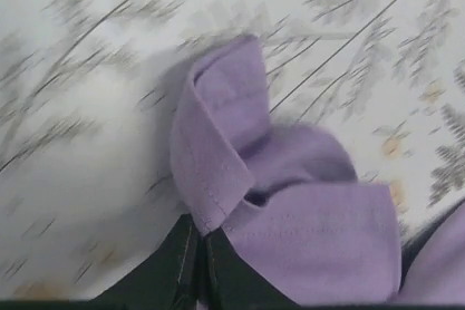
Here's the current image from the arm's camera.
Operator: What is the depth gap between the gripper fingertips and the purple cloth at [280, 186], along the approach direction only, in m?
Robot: The purple cloth at [280, 186]: 0.022m.
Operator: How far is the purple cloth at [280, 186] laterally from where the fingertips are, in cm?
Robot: 3.1cm right, roughly.
